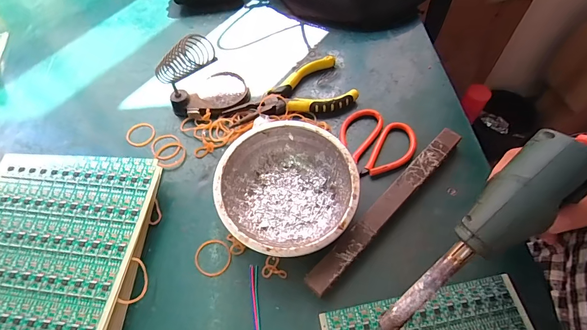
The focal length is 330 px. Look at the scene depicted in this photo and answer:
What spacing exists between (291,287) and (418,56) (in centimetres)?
32.6

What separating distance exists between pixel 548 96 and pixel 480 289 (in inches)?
40.85

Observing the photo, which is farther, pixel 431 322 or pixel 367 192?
pixel 367 192

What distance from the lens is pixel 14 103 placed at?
41.1cm

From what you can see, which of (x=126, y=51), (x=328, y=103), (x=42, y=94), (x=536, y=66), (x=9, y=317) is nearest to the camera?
(x=9, y=317)

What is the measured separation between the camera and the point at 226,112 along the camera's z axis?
0.380 m

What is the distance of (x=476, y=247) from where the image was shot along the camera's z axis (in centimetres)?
20.7

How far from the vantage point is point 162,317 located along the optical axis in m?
0.282

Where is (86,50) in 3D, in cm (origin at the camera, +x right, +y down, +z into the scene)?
(-28.6, -15.9, 45.3)

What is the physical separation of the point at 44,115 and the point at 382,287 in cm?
43.1

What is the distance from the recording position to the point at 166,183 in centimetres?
34.4

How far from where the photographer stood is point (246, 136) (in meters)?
0.317

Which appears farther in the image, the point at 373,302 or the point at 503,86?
the point at 503,86

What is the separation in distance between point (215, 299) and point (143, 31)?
0.392 metres

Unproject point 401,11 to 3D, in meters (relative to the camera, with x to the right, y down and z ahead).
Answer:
(0.152, -0.217, 0.460)

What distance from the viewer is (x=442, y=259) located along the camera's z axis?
22.5cm

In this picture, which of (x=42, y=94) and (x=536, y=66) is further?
(x=536, y=66)

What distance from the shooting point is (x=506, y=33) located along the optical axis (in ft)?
2.998

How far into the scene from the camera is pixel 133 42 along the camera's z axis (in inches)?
18.27

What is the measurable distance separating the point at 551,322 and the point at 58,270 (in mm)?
408

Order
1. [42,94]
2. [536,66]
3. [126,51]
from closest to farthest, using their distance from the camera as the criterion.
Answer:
[42,94], [126,51], [536,66]

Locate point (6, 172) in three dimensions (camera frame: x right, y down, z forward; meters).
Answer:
(-0.284, 0.008, 0.324)

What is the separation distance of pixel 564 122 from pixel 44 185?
136.3 cm
